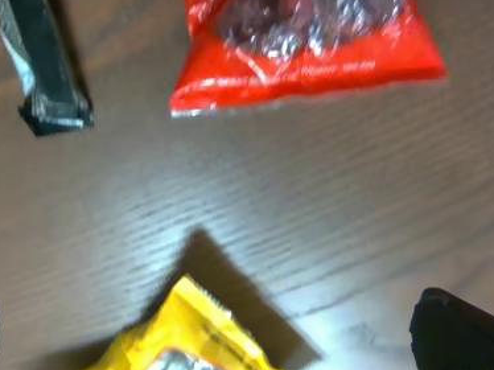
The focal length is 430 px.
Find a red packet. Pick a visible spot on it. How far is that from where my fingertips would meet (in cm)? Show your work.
Where the fingertips would meet: at (201, 323), depth ≈ 9.5 cm
Red packet: at (304, 16), depth ≈ 15.9 cm
Ahead = object depth - fingertip depth = 15.9 - 9.5 = 6.4 cm
Right of the fingertips ≈ 3.8 cm
Down from the fingertips ≈ -9.0 cm
Straight-line distance = √(ahead² + right² + down²) = √(6.4² + 3.8² + (-9.0)²) = 11.7 cm
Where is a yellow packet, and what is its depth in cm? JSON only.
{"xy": [178, 366], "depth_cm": 22.1}
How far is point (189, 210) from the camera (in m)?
0.226
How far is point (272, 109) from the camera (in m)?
0.206
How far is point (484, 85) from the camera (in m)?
0.191
